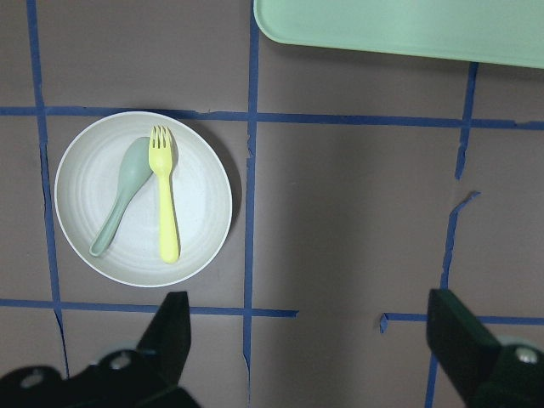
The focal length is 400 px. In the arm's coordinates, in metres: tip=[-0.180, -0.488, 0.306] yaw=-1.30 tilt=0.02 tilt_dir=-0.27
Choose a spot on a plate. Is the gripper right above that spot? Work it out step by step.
Plate: pixel (205, 195)
Spot straight below the gripper: (292, 185)
Offset right in the image ≈ -0.101 m
Offset up in the image ≈ -0.010 m
Image right, in the arm's axes = (cos(yaw), sin(yaw)) = (cos(-1.30), sin(-1.30)) = (0.267, -0.964)
Image up, in the arm's axes = (-sin(yaw), cos(yaw)) = (0.964, 0.267)
Move = offset right * image right + offset up * image up = -0.101 * (0.267, -0.964) + (-0.010) * (0.964, 0.267) = (-0.037, 0.095) m
Goal = tip + move = (-0.180, -0.488) + (-0.037, 0.095) = (-0.217, -0.393) m
Length of the move = sqrt((-0.037)^2 + 0.095^2) = 0.102 m
Lined up (within 0.02 m)? 0.102 >= 0.02, so no
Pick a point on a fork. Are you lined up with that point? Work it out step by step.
Fork: pixel (166, 205)
Spot straight below the gripper: (292, 185)
Offset right in the image ≈ -0.145 m
Offset up in the image ≈ -0.018 m
Image right, in the arm's axes = (cos(yaw), sin(yaw)) = (cos(-1.30), sin(-1.30)) = (0.267, -0.964)
Image up, in the arm's axes = (-sin(yaw), cos(yaw)) = (0.964, 0.267)
Move = offset right * image right + offset up * image up = -0.145 * (0.267, -0.964) + (-0.018) * (0.964, 0.267) = (-0.056, 0.135) m
Goal = tip + move = (-0.180, -0.488) + (-0.056, 0.135) = (-0.236, -0.353) m
Length of the move = sqrt((-0.056)^2 + 0.135^2) = 0.146 m
Lined up (within 0.02 m)? 0.146 >= 0.02, so no
